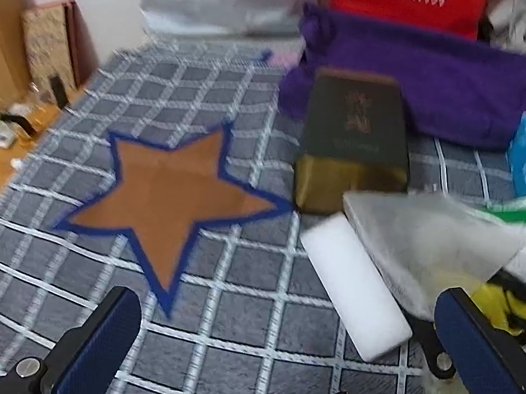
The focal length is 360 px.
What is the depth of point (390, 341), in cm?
16.3
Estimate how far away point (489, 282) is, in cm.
17.8
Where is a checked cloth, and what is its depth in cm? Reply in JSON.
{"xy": [20, 239], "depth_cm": 23.9}
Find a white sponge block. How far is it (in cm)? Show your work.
Location: (356, 289)
Edges: (331, 300), (379, 273)
Span in pixels = sqrt((379 - 331)**2 + (300 - 273)**2) = 55 px
Physical span ~ 2.9 cm
Depth = focal length * physical span / span in pixels = 360 * 2.9 / 55 = 19.0 cm
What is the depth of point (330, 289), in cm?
18.5
